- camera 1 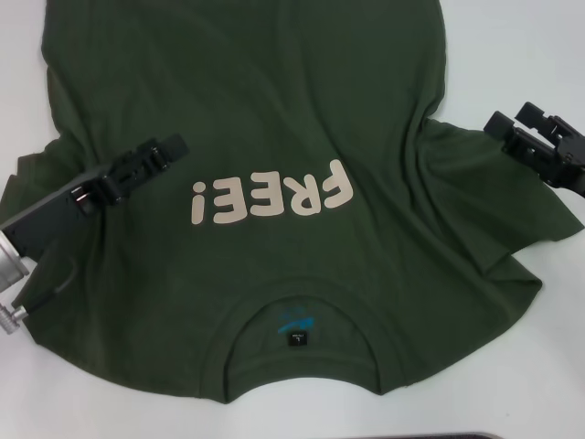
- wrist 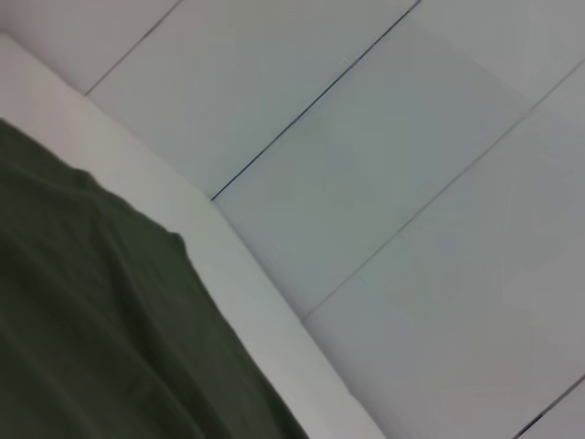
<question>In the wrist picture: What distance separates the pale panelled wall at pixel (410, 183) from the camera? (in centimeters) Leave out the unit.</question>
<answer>110.3</answer>
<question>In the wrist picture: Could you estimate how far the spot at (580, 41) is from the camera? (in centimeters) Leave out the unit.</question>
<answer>106.4</answer>
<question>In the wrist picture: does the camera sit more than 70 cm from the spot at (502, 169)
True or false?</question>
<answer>true</answer>
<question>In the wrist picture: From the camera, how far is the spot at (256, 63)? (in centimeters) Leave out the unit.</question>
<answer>116.1</answer>
